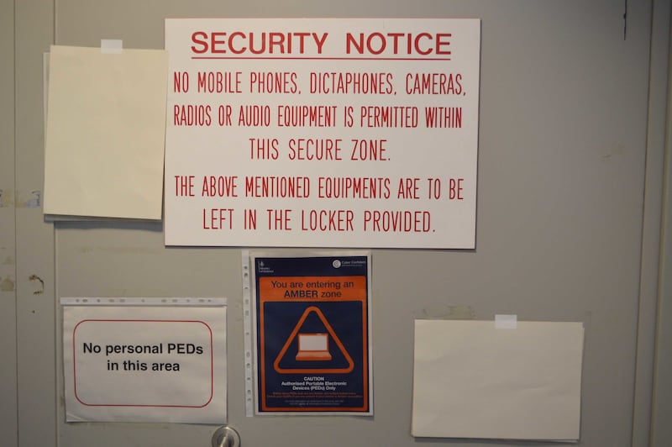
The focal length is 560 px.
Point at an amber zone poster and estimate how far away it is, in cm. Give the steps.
Position in the image: (312, 333)
Edges: (311, 254), (314, 412)
Size in the image = sqrt((314 - 311)**2 + (412 - 254)**2) = 158 px
Physical size ~ 28.9 cm
Depth = focal length * physical size / size in the image = 560 * 28.9 / 158 = 102.4 cm
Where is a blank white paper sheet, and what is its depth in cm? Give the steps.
Position in the image: (105, 133)
Edges: (102, 217), (108, 52)
Size in the image = sqrt((108 - 102)**2 + (217 - 52)**2) = 165 px
Physical size ~ 29.5 cm
Depth = focal length * physical size / size in the image = 560 * 29.5 / 165 = 100.1 cm
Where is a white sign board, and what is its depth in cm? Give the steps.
Position in the image: (321, 132)
Edges: (167, 134), (477, 129)
Size in the image = sqrt((477 - 167)**2 + (134 - 129)**2) = 310 px
Physical size ~ 55.2 cm
Depth = focal length * physical size / size in the image = 560 * 55.2 / 310 = 99.7 cm
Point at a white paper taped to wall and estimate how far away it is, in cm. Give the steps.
Position in the image: (497, 381)
Edges: (413, 379), (580, 381)
Size in the image = sqrt((580 - 413)**2 + (381 - 379)**2) = 167 px
Physical size ~ 30.2 cm
Depth = focal length * physical size / size in the image = 560 * 30.2 / 167 = 101.3 cm
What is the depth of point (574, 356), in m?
1.005
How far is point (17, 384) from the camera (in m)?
1.026
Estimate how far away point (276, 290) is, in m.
1.014
